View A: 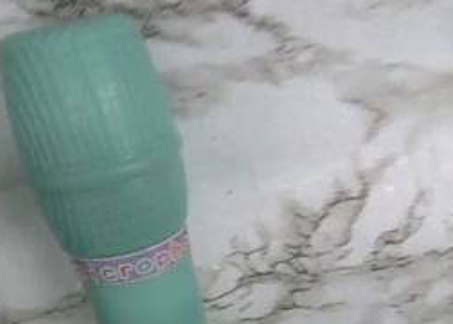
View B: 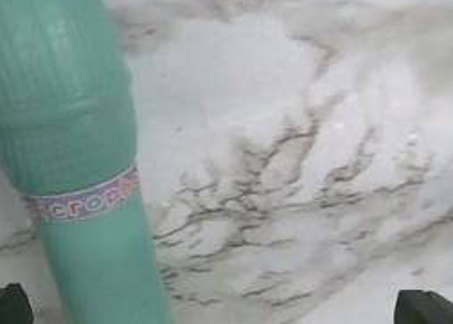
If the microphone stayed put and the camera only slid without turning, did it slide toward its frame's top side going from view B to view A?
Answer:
Yes.
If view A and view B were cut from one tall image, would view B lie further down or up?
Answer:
Down.
